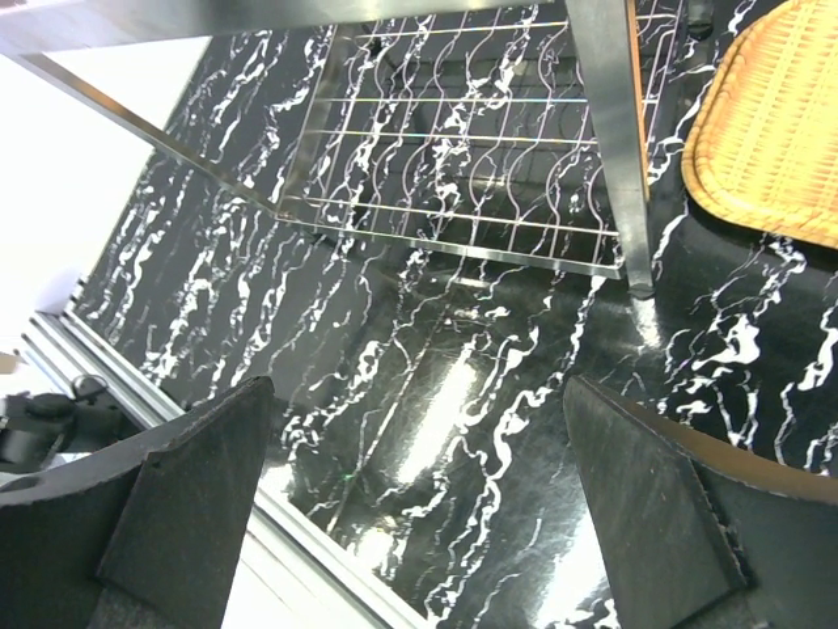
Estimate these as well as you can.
<question>Gust hitting the tan woven plate @ (761, 151) on its centre-facing side: would it move right or left in the photo?</question>
<answer>Right.</answer>
<question>Which half of the picture (right or left) would you mask so that the part of the tan woven plate @ (761, 151) disappears?</question>
<answer>Right.</answer>
<question>Hand placement for shoving the steel leg @ (604, 25) toward the gripper: left or right side of it, from the camera's view?</question>
<answer>Right.</answer>
<question>Facing the lens head-on, would the steel leg @ (604, 25) be off to your left or right?</question>
<answer>Left.</answer>
